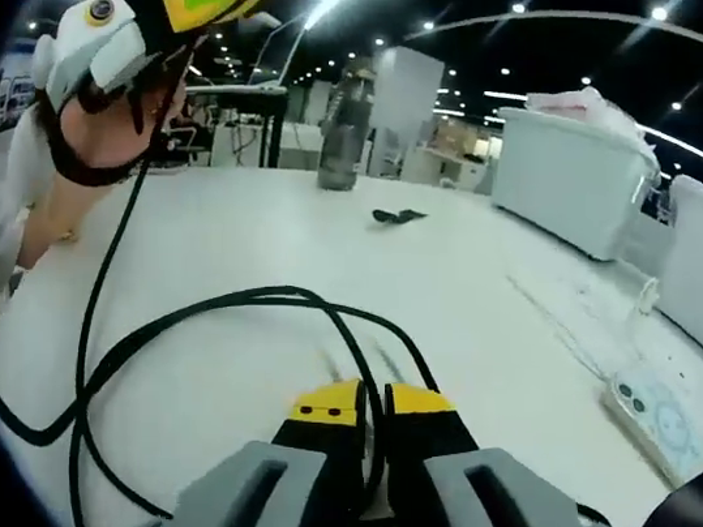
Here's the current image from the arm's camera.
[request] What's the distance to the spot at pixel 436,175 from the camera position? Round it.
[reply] 345 cm from the camera.
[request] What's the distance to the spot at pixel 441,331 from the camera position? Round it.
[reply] 18 cm from the camera.
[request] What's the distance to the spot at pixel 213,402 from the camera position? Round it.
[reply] 10 cm from the camera.
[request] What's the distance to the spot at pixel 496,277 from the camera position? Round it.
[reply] 27 cm from the camera.
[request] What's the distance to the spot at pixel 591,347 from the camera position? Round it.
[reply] 17 cm from the camera.
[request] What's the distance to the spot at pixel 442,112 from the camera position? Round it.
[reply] 467 cm from the camera.
